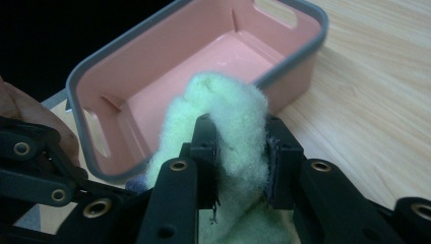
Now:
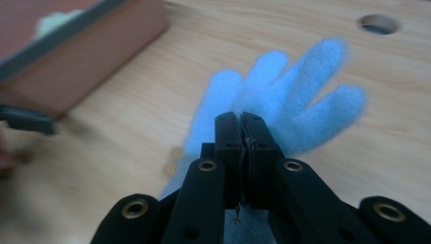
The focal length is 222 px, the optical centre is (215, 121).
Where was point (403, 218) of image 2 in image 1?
on the gripper
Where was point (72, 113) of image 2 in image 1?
hidden
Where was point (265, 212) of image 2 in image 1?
on the gripper
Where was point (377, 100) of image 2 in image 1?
out of view
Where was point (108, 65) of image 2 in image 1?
hidden
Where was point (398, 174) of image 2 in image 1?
out of view
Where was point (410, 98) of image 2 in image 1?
out of view
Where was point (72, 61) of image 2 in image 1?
hidden
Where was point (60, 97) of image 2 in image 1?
hidden
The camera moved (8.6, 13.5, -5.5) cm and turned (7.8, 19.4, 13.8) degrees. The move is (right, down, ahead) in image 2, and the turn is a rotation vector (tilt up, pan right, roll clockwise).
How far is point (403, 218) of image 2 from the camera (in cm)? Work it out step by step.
Match in image 1: it moves with the camera, so can't triangulate
Depth ≈ 5.2 cm
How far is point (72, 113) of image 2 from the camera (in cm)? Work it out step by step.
Match in image 1: hidden, so can't triangulate
Depth ≈ 27.4 cm
